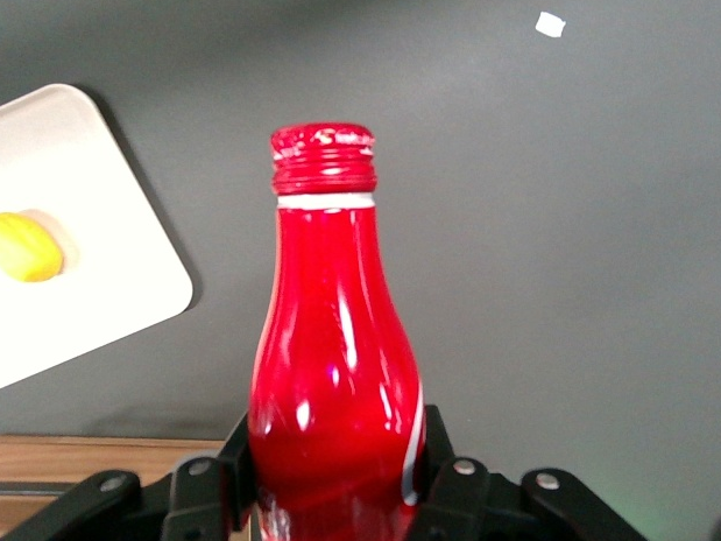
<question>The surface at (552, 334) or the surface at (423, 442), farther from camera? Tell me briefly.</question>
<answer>Farther: the surface at (552, 334)</answer>
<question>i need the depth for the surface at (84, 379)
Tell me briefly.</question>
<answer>Around 543 mm.</answer>
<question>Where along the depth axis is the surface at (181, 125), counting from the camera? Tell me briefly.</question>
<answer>Approximately 476 mm.</answer>
